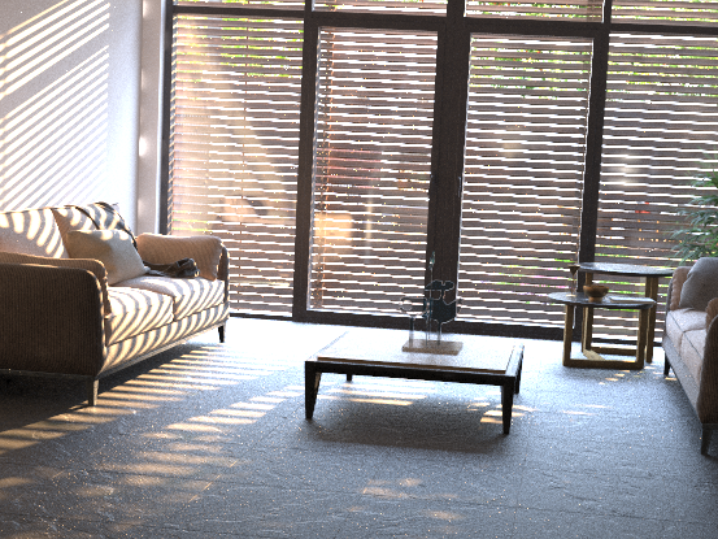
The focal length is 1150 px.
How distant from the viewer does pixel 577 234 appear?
8781 millimetres

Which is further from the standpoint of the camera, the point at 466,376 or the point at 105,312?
the point at 105,312

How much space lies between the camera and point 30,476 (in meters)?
4.57

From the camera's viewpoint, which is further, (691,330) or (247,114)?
(247,114)

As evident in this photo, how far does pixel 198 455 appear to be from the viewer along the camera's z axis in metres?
4.97

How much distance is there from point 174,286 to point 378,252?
2335 mm

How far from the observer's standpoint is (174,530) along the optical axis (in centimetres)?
397

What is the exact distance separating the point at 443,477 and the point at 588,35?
4.82m

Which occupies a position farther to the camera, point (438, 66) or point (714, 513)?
point (438, 66)

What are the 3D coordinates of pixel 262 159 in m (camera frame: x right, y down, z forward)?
(-0.75, -0.87, 9.19)

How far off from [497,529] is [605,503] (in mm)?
599

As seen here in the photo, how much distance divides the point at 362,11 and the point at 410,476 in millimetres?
5066

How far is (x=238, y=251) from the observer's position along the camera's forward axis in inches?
366

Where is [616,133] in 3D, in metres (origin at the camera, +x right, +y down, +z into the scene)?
(1.96, -1.04, 8.67)

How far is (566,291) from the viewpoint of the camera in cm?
883

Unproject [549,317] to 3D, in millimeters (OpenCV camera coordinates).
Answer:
(1486, 374, 8869)

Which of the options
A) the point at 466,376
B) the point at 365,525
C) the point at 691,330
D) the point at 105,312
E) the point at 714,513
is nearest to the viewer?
the point at 365,525

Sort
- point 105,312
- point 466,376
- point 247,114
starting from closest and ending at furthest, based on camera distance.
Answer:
point 466,376 < point 105,312 < point 247,114

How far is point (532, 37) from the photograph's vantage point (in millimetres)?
8716

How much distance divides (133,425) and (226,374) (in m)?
1.38

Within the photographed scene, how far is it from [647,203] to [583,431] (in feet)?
11.2

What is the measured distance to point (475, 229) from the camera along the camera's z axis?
8.92 metres

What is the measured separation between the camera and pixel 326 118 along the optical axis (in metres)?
9.06
